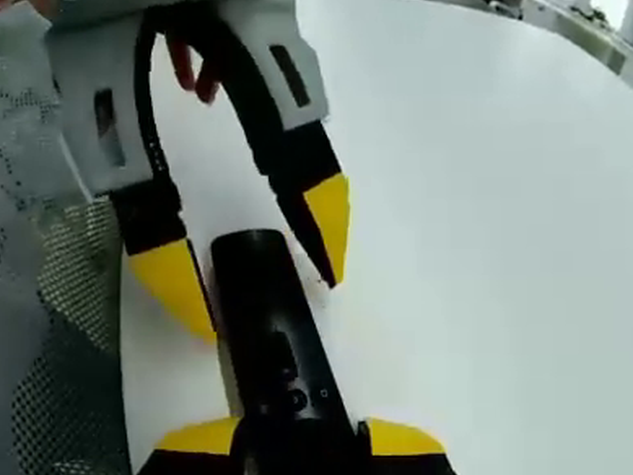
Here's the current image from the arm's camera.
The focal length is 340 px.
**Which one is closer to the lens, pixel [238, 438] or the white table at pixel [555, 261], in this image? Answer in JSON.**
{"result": "pixel [238, 438]"}

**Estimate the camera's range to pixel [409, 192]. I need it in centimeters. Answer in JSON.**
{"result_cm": 21.4}

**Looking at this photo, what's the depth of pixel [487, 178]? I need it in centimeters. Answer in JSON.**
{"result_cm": 23.1}

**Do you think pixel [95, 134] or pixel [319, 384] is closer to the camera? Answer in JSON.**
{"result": "pixel [95, 134]"}

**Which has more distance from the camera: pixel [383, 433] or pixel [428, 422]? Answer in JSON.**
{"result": "pixel [428, 422]"}

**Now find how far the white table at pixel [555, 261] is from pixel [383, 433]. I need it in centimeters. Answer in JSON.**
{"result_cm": 17.1}

